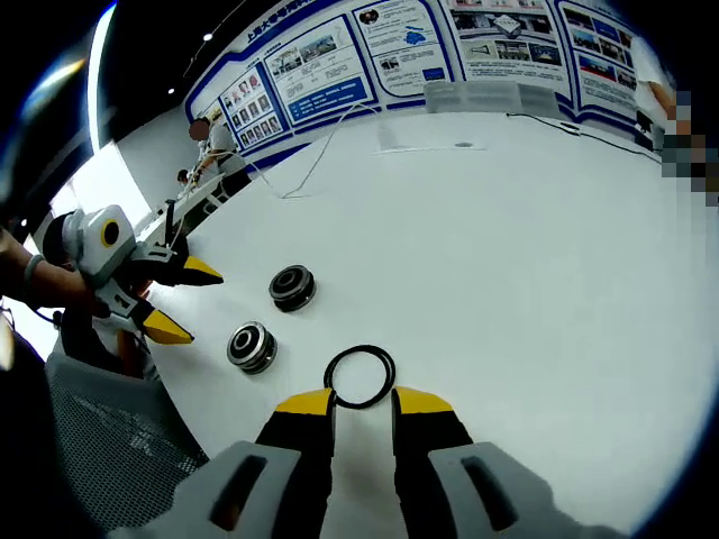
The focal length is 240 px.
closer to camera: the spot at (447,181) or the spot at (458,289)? Looks like the spot at (458,289).
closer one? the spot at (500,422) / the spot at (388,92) The spot at (500,422), I think.
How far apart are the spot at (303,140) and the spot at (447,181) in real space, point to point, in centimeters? Somewhere around 283.1 cm.
